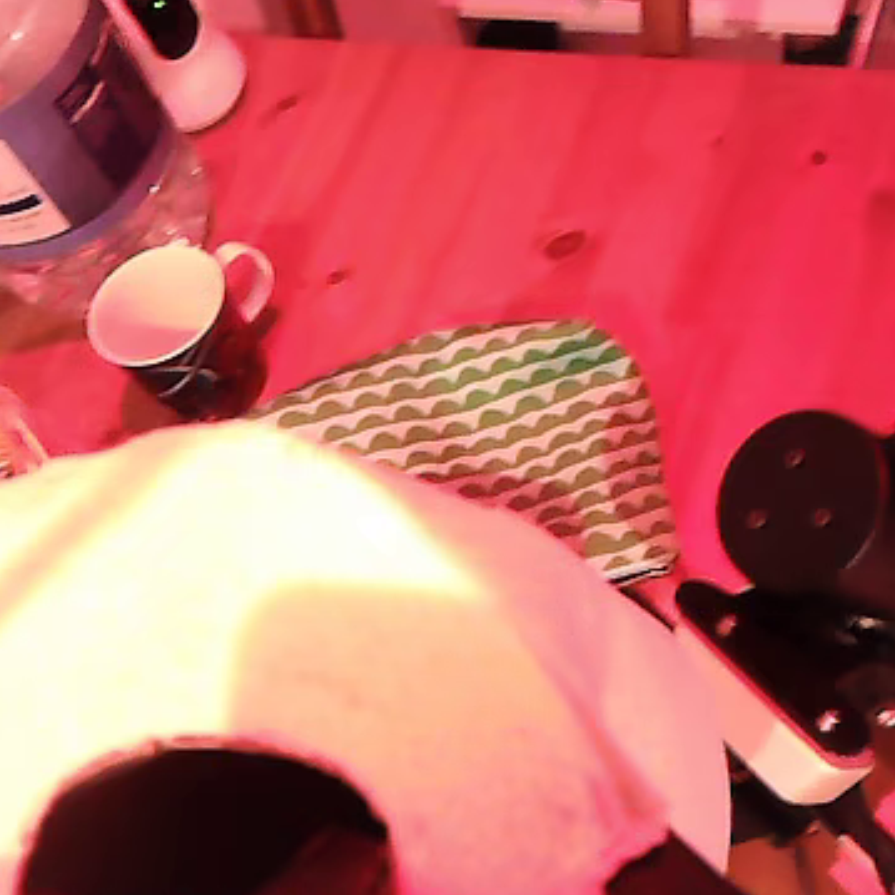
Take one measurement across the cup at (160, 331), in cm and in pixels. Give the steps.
Actual size: about 9.4 cm
Edge pixels: (88, 331), (255, 331)
Size in pixels = 255 - 88 = 167 px
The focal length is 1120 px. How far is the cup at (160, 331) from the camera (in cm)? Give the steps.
Distance from the camera = focal length * actual size / size in pixels = 1120 * 9.4 / 167 = 63.0 cm
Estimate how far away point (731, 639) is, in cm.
38.6
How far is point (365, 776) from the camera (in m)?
0.101
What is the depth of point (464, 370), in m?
0.609
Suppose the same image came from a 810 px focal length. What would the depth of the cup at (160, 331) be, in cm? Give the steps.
Distance from the camera = focal length * actual size / size in pixels = 810 * 9.4 / 167 = 45.6 cm
